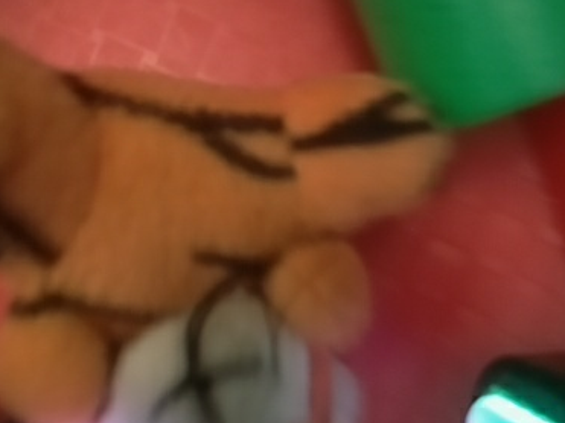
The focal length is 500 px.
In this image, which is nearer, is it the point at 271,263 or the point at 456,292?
the point at 271,263

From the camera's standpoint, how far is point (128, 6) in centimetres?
7.7

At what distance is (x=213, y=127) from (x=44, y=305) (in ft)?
0.08

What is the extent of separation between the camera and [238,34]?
0.08m

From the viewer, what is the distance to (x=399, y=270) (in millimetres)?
79

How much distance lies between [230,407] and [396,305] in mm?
41

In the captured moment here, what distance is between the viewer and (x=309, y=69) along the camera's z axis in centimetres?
7.9

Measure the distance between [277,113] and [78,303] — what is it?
0.03 m

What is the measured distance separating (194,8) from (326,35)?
0.02 m

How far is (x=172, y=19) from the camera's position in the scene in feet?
0.25

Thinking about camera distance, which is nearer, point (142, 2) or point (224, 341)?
point (224, 341)

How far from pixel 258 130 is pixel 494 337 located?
0.06m

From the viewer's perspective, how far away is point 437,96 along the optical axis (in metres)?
0.06

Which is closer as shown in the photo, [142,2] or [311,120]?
[311,120]

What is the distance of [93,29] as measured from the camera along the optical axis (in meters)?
0.08

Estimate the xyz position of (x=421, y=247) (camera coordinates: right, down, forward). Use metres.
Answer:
(0.022, 0.006, 0.080)

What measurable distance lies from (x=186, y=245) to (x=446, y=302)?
0.160ft

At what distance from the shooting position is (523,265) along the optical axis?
0.08m

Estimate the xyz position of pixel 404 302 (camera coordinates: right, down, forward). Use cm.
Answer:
(1.9, 1.4, 7.9)

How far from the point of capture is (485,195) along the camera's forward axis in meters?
0.08

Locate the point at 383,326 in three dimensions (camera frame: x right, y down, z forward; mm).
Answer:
(16, 18, 78)
